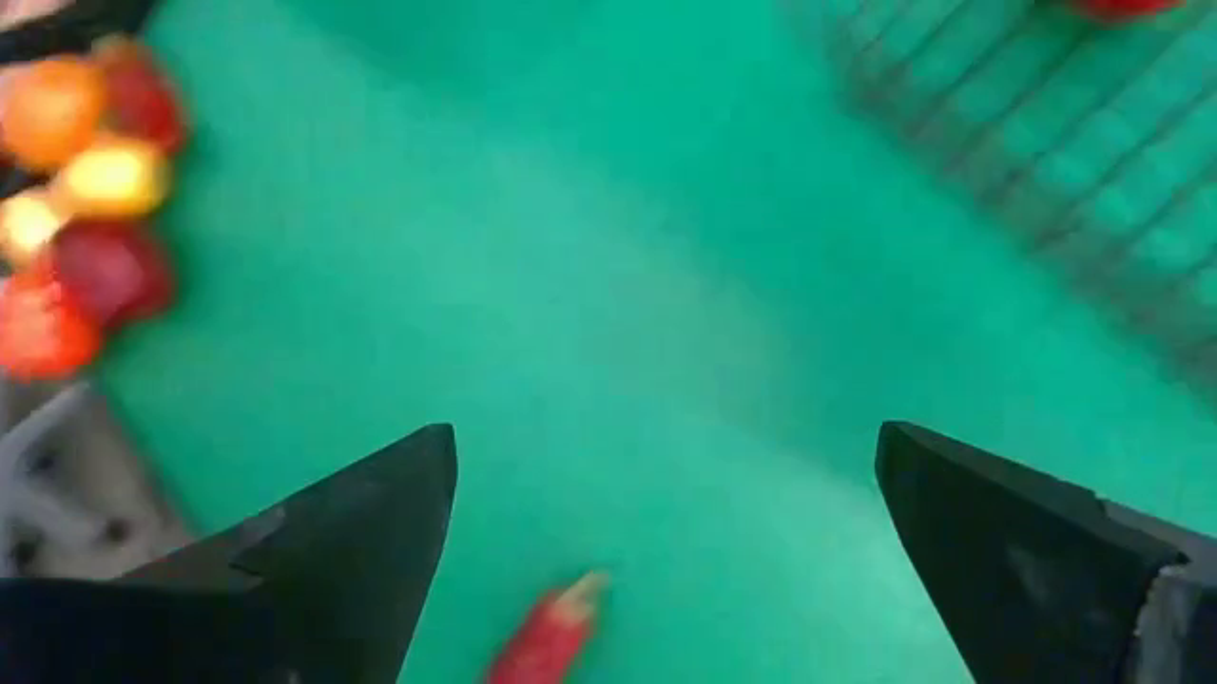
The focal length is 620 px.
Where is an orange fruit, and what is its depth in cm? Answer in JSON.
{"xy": [57, 94], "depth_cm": 42.0}
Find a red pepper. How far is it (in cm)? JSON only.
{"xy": [542, 648], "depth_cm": 35.3}
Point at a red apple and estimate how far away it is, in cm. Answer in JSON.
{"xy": [107, 257], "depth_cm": 40.7}
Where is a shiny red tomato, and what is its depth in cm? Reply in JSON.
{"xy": [48, 331], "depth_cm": 41.0}
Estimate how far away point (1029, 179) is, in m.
0.310
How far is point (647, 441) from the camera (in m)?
0.370
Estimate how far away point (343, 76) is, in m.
0.438
